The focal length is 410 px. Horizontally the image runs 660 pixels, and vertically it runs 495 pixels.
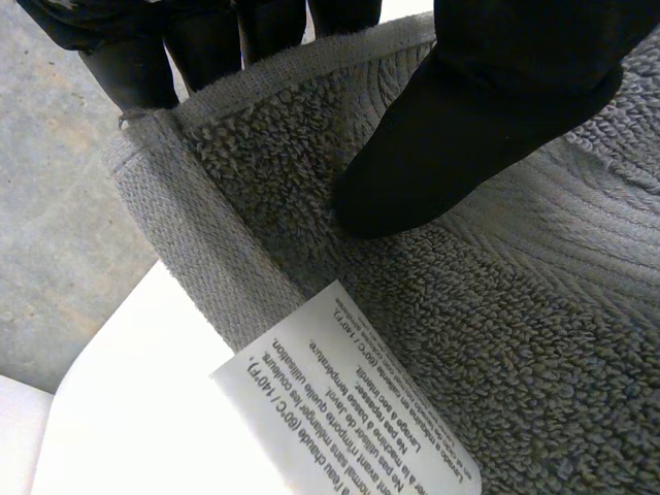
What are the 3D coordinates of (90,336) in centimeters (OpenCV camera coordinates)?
(-28.6, 10.2, 47.7)

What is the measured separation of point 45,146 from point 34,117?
0.096ft

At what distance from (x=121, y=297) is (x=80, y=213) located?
0.11 metres

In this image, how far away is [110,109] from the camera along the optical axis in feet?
1.40

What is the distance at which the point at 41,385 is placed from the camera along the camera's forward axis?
0.47 metres

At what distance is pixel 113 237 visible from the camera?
1.511 feet

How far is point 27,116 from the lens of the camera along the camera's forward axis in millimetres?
396

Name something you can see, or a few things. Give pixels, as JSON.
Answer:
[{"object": "white care label", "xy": [351, 413]}]

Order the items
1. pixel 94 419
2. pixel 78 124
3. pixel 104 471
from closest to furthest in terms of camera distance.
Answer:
pixel 104 471 < pixel 94 419 < pixel 78 124

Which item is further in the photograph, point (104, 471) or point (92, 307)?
point (92, 307)

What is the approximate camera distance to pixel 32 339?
0.45 meters

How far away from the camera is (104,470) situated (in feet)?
0.89

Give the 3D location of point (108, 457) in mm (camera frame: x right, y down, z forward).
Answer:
(-154, 143, 278)

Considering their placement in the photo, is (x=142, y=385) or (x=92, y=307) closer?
(x=142, y=385)

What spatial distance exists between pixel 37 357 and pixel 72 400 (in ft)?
0.34

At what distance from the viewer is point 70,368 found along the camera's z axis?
0.47 meters

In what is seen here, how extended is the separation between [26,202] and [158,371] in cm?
25.8

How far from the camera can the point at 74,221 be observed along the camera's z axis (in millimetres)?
439
